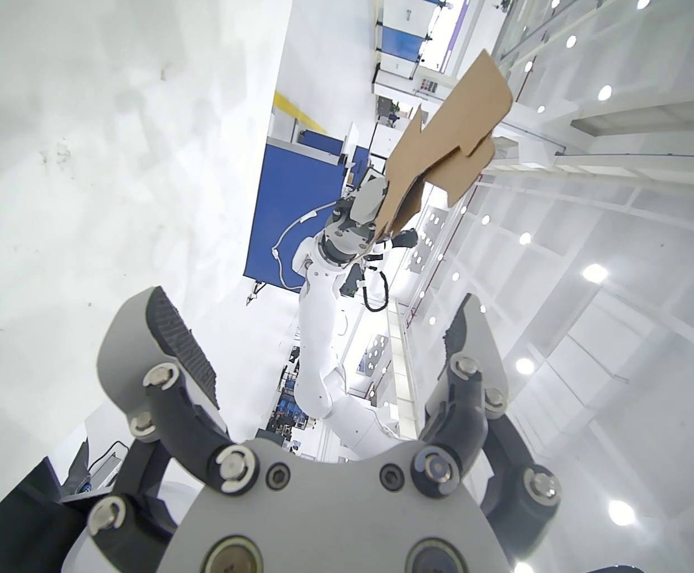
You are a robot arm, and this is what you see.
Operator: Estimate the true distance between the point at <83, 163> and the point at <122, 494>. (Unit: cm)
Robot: 26.0
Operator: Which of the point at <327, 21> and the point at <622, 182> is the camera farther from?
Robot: point at <622, 182>
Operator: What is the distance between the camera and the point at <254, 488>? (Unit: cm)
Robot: 5.5
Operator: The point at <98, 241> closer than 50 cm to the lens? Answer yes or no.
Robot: Yes.
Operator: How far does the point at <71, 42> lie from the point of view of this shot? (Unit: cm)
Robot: 15.4
